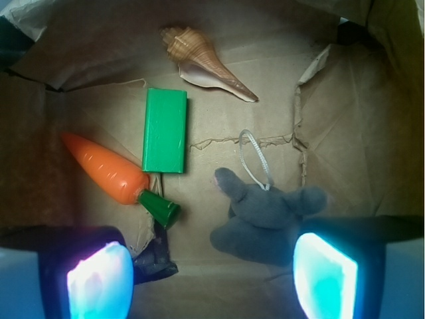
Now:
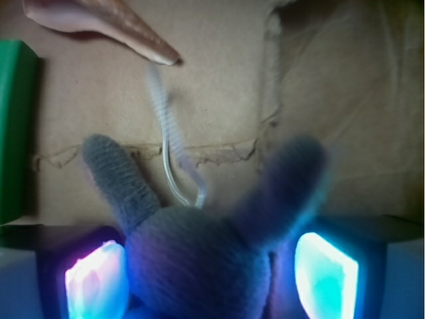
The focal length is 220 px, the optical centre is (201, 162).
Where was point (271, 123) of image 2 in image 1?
[298, 126]
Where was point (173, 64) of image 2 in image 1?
[254, 102]
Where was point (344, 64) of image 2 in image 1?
[331, 98]
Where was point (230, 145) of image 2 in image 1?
[281, 136]
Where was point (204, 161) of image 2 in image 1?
[270, 144]
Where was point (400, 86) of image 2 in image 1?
[359, 106]
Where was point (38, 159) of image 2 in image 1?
[190, 146]
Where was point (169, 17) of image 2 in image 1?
[250, 80]
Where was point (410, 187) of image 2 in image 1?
[368, 153]
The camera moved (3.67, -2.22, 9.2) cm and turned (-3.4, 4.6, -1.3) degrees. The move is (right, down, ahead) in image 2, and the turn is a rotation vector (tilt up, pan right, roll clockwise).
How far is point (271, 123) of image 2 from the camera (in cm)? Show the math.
Same point in image 1: (298, 126)
Lens distortion: small
Corrected for the turn = (298, 126) rotated by (3.4, -4.6, 1.3) degrees = (279, 116)
Parallax in x = 279 − 271 = 8 px, too small to triangulate
Estimated depth ≈ 6.9 cm
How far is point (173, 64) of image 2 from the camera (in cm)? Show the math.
Same point in image 1: (254, 102)
Lens distortion: small
Corrected for the turn = (254, 102) rotated by (3.4, -4.6, 1.3) degrees = (238, 90)
Parallax in x = 238 − 173 = 65 px
Pixels from centre = 238 − 201 = 37 px
Depth = (focal length × move right − pixels from centre × move ahead) / parallax = (220 × 3.67 − 37 × 9.2) / 65 = (807.4 − 340.4) / 65 = 467 / 65 = 7.2 cm
